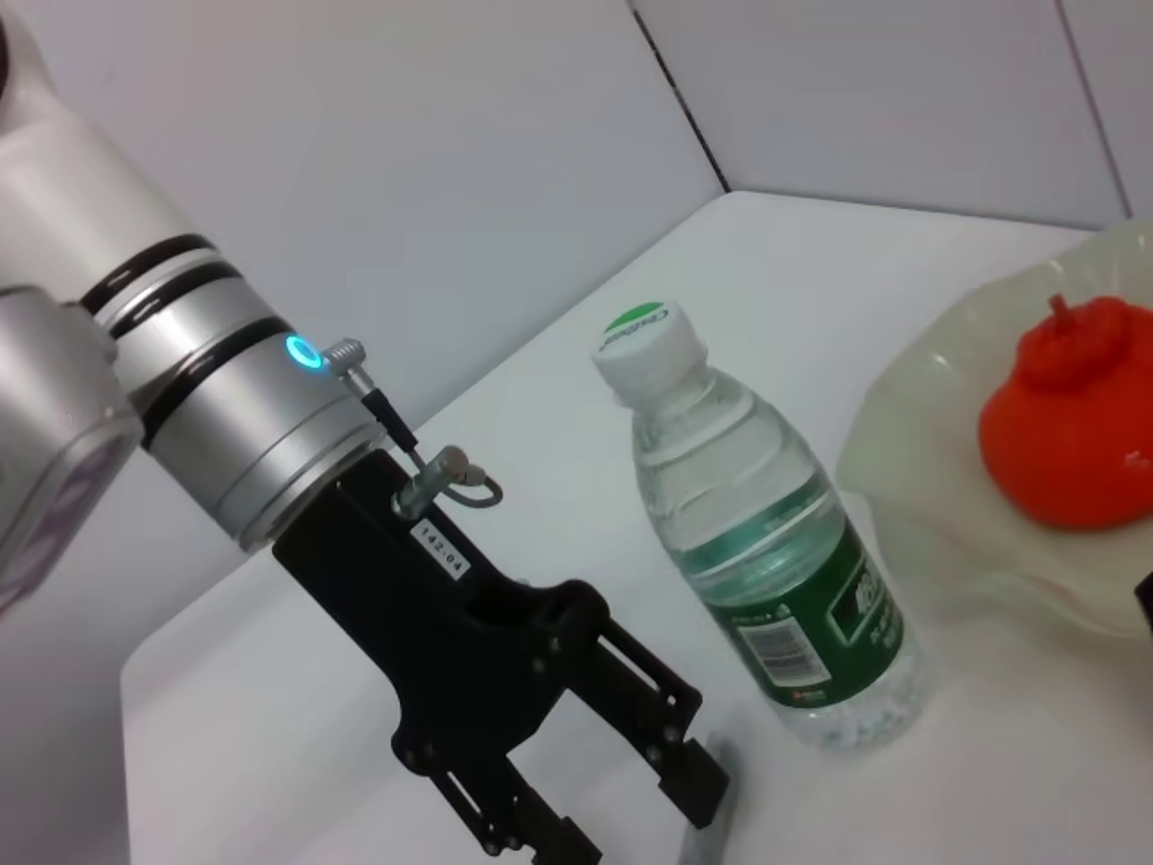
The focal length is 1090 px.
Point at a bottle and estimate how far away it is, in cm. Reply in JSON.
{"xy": [757, 561], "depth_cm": 35.3}
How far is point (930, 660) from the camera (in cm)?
41.3
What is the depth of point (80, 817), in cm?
85.8
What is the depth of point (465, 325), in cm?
86.5
